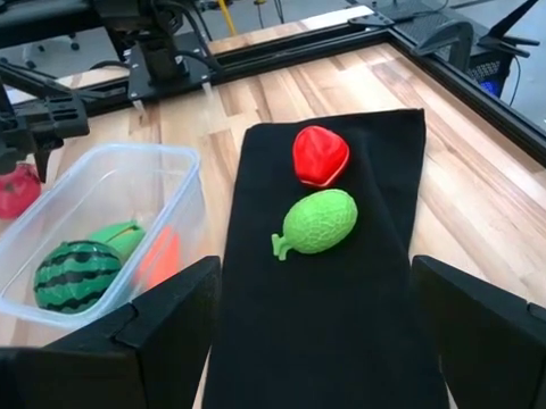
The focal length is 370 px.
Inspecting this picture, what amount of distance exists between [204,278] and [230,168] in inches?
13.92

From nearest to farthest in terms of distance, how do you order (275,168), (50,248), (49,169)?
1. (50,248)
2. (275,168)
3. (49,169)

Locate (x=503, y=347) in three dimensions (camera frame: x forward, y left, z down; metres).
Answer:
(0.068, -0.044, 0.027)

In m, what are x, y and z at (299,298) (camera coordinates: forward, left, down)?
(0.296, -0.022, 0.075)

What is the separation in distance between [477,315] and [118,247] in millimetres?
303

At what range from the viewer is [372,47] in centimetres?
60.6

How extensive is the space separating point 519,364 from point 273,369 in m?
0.219

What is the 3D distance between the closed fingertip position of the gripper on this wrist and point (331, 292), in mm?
194

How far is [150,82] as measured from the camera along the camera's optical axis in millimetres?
574

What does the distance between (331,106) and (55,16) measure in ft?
2.266

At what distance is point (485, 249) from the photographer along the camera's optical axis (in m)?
0.307

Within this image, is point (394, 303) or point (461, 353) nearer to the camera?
point (461, 353)

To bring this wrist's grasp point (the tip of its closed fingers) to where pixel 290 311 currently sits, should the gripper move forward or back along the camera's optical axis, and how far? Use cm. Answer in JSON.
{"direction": "forward", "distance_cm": 18.1}

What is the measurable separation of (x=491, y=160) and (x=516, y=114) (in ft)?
0.232

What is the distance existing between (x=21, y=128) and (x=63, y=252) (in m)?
0.137

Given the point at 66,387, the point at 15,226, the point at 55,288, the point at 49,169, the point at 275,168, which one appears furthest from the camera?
the point at 49,169

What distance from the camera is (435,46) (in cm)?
52.2

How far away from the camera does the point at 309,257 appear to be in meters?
0.320

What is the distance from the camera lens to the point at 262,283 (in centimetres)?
31.1

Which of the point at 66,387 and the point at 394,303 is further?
the point at 394,303

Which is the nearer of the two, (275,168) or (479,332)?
(479,332)

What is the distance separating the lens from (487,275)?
0.290 m

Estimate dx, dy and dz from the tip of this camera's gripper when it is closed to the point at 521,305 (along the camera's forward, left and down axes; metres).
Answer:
(-0.036, -0.035, 0.001)

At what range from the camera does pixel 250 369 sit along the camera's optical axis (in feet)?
0.859

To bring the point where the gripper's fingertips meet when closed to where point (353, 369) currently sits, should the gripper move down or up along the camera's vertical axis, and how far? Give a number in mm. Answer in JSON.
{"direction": "down", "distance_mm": 94}

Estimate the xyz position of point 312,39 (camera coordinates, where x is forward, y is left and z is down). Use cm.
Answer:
(62.6, -6.7, -28.0)

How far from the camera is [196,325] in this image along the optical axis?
0.278 ft
